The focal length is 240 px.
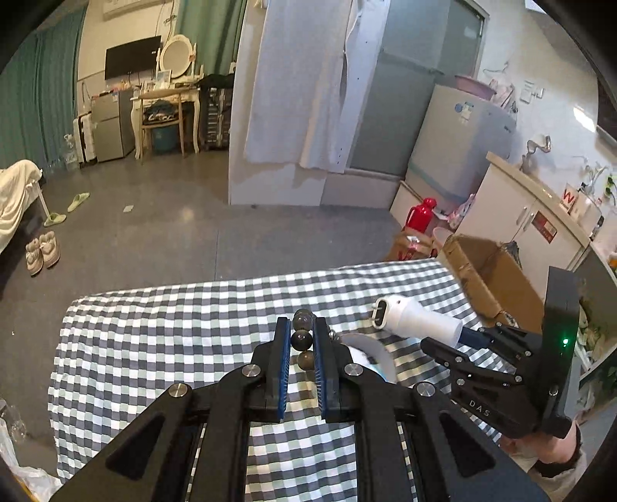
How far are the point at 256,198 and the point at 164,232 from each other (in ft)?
1.963

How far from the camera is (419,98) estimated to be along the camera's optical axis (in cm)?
112.7

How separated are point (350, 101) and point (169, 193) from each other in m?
1.343

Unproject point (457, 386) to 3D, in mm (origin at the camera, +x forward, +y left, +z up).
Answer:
(136, -122, -94)

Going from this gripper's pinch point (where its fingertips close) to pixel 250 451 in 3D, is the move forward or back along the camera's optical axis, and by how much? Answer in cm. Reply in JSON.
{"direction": "forward", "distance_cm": 2.5}

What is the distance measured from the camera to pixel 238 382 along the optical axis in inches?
2.68

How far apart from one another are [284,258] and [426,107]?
139.4 cm

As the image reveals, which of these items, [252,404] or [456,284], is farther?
[456,284]

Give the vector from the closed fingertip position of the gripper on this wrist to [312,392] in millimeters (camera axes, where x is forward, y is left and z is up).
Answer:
(76, -13, -89)

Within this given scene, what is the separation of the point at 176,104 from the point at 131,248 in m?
1.516

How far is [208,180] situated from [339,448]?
6.039 feet

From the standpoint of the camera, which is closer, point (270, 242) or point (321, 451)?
point (321, 451)

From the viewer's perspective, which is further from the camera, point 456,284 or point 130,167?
point 130,167

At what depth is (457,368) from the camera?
0.152 m

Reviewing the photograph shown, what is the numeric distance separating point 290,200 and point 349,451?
146.3cm

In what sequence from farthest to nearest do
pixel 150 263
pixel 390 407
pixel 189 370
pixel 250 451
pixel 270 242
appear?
pixel 270 242, pixel 150 263, pixel 189 370, pixel 250 451, pixel 390 407

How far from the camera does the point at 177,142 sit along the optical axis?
202.3 cm

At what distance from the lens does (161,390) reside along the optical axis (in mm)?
176

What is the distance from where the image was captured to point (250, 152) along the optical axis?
116.1 cm

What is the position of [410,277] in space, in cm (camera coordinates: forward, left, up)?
(32.4, -16.5, -1.9)

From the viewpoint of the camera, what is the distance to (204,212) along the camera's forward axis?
1.345 metres

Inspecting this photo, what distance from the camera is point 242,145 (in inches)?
45.69

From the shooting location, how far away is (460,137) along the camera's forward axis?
959 millimetres

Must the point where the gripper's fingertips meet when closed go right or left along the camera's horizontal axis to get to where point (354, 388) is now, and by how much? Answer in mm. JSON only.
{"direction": "right", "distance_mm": 18}

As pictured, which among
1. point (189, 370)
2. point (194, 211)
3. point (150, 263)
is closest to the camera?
point (189, 370)

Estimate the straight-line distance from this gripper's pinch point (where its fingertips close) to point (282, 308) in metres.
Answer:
0.131

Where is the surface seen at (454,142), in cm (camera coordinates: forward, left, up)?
(101.3, -88.4, 69.7)
